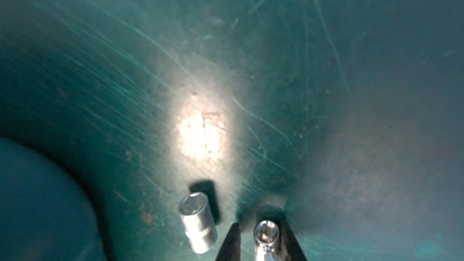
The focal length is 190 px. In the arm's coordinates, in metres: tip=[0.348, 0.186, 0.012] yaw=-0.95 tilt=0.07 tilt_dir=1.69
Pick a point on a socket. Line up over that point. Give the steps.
Socket: at (266, 247)
Going straight down, the gripper lands at: (256, 242)
Error right in the image ≈ 0.004 m
Error up in the image ≈ 0.008 m (as if seen from straight overhead; perspective puts the point's pixel below the landing spot)
Image right, in the arm's axes = (cos(yaw), sin(yaw)) = (cos(-0.95), sin(-0.95)) = (0.582, -0.813)
Image up, in the arm's axes = (-sin(yaw), cos(yaw)) = (0.813, 0.582)
Move = error right * image right + error up * image up = 0.004 * (0.582, -0.813) + 0.008 * (0.813, 0.582) = (0.009, 0.001) m
Goal = tip + move = (0.348, 0.186) + (0.009, 0.001) = (0.357, 0.187) m
Length of the move = sqrt(0.009^2 + 0.001^2) = 0.009 m
Lined up before moving (within 0.02 m)? 0.009 < 0.02, so yes
